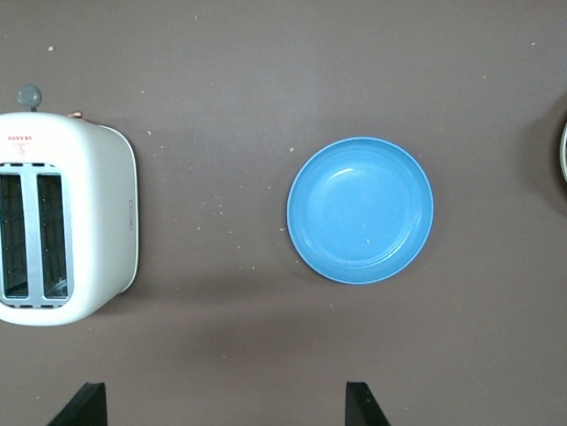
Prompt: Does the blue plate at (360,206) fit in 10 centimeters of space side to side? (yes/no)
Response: no

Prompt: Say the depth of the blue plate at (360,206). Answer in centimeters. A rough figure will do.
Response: That's 56 centimeters.

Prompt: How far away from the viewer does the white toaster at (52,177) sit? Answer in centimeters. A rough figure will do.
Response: 43 centimeters or so.

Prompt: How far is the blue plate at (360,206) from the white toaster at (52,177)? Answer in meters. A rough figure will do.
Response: Estimated: 0.39 meters.

